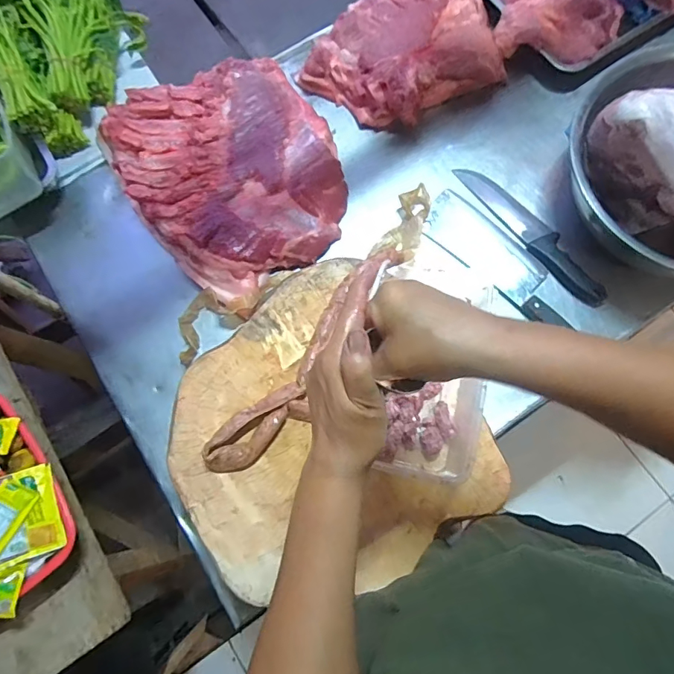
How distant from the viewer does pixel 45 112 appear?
0.763 meters

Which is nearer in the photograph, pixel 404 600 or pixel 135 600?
pixel 404 600

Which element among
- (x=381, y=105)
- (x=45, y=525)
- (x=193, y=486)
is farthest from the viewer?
(x=381, y=105)

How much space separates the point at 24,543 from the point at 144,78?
80.1cm

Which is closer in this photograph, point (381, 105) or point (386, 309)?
point (386, 309)

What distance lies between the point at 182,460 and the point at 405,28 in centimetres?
76.3

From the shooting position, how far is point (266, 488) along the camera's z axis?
557mm

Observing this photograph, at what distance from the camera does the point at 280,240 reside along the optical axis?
28.25 inches

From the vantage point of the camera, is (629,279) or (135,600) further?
(135,600)

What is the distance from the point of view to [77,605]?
487mm

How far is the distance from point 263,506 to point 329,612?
0.256m

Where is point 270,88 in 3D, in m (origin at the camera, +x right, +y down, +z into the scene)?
(-0.110, -0.415, 0.776)

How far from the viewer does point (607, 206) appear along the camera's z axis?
0.705 m

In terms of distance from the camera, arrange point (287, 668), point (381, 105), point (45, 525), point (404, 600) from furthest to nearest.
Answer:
point (381, 105), point (45, 525), point (404, 600), point (287, 668)

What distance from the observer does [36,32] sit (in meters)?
0.788

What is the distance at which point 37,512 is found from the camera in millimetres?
473

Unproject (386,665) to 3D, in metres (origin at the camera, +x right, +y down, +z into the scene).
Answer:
(0.031, 0.205, 0.283)

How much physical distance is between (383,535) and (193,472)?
0.242m

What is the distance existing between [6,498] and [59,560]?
83 mm

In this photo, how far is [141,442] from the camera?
68.4cm

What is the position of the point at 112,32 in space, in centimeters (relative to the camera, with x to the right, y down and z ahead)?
(-39.9, -54.3, 83.7)

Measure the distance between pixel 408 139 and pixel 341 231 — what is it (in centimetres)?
21.8

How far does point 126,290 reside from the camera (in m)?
0.757
